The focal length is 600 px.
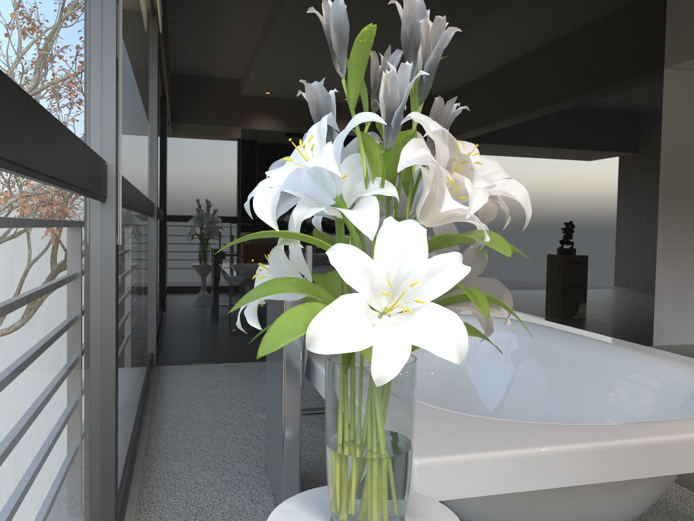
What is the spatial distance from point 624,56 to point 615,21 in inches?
11.4

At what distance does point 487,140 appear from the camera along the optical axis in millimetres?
4578

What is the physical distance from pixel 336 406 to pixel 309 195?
12.5 inches

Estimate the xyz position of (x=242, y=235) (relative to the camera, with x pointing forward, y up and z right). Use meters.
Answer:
(4.12, 0.13, -0.72)

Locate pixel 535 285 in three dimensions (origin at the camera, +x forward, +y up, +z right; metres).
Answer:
(4.75, -0.24, 1.49)

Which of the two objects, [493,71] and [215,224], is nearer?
[215,224]

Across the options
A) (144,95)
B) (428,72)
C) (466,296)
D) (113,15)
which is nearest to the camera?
(428,72)

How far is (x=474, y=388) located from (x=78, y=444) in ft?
5.90

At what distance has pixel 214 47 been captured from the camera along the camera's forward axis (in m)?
4.01

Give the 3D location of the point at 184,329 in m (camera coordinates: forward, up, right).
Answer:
(4.04, -0.50, -1.10)

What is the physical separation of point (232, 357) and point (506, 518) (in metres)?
2.80

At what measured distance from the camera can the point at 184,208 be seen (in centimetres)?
401

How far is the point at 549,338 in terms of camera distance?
8.68 ft

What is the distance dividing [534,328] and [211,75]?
265 centimetres

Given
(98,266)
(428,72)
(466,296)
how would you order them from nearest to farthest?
1. (428,72)
2. (466,296)
3. (98,266)

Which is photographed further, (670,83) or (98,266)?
(670,83)

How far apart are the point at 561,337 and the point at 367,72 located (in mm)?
2506

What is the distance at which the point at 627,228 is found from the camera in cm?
495

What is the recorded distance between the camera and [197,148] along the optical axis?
13.2 feet

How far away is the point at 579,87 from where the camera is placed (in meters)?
4.77

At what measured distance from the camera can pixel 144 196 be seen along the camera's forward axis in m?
2.81

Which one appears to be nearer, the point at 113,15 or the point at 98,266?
the point at 113,15

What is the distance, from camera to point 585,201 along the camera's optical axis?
4835 mm
